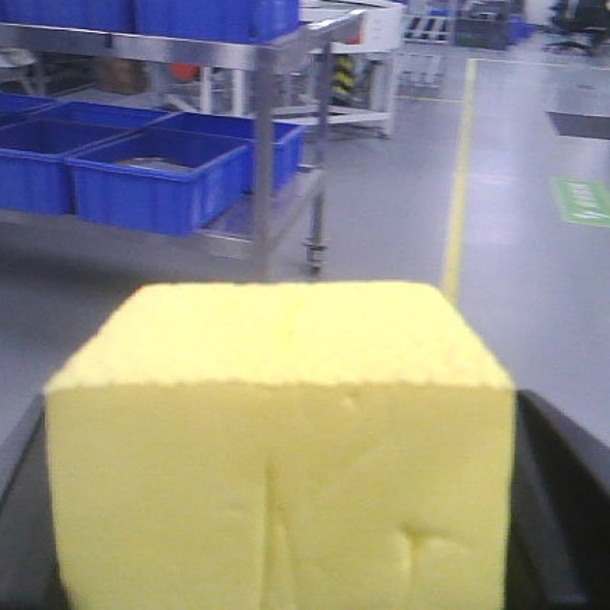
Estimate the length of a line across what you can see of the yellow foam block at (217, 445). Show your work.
Actual size: about 5.3 cm
Opposite edges: (48, 445), (514, 445)
Size in the image = 514 - 48 = 466 px
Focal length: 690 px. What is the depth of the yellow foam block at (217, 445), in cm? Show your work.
Depth = focal length * actual size / size in the image = 690 * 5.3 / 466 = 7.8 cm
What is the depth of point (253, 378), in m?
0.08
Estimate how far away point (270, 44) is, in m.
1.65
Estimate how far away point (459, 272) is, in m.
2.52
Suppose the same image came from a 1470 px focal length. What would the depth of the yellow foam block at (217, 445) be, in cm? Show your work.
Depth = focal length * actual size / size in the image = 1470 * 5.3 / 466 = 16.7 cm
